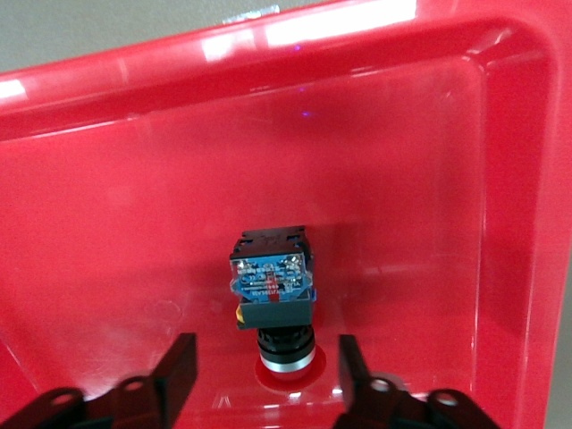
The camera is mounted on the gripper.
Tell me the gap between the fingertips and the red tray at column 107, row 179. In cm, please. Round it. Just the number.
11
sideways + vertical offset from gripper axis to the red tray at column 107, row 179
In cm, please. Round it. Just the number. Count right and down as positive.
-8, -8
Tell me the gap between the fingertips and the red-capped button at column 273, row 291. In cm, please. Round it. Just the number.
3
